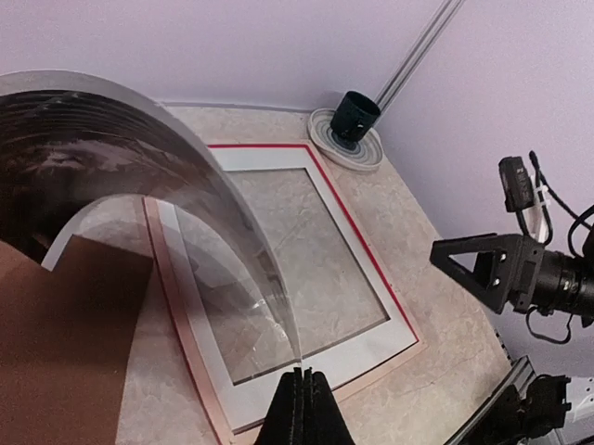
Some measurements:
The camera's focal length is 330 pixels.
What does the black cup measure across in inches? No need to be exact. 3 inches.
